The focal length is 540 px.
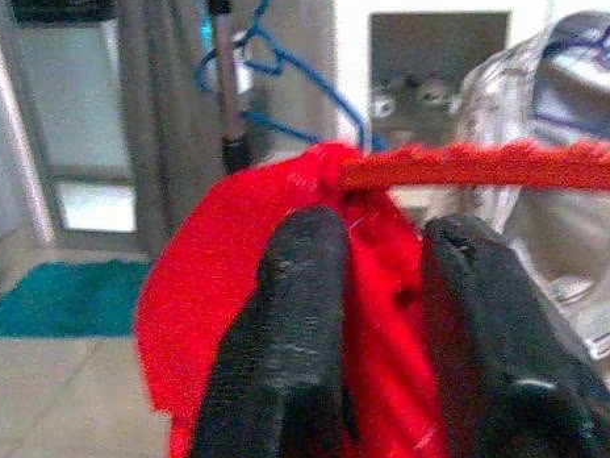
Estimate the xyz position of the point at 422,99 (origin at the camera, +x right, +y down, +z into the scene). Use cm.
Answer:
(23.6, -26.0, 104.4)

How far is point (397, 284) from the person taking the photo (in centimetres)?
10.1

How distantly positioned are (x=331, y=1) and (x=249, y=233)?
0.878 metres

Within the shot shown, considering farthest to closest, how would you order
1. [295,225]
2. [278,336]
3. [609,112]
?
[609,112] → [295,225] → [278,336]

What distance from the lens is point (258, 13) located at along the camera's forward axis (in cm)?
51.8

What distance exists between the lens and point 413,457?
0.294 ft

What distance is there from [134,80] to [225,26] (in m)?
0.789

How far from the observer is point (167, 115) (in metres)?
1.265

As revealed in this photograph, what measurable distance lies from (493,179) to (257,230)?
0.048 m

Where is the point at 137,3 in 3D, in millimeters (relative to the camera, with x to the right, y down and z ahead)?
(-376, -508, 1197)

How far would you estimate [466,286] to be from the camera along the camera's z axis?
7.2 centimetres

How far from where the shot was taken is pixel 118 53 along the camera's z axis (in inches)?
48.42

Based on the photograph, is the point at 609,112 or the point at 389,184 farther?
the point at 609,112

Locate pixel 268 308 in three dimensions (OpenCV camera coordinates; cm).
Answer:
(-0.4, 1.0, 6.8)

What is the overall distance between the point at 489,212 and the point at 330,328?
45.5 centimetres

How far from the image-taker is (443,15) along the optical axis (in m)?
0.873

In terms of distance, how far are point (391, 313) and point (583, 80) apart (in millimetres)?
486

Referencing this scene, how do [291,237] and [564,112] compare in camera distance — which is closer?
[291,237]

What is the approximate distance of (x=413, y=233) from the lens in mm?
105

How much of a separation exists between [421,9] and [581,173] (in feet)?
2.872

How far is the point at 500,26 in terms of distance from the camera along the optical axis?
0.864m

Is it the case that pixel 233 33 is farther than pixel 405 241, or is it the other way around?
pixel 233 33

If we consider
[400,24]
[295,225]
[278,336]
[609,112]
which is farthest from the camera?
[400,24]
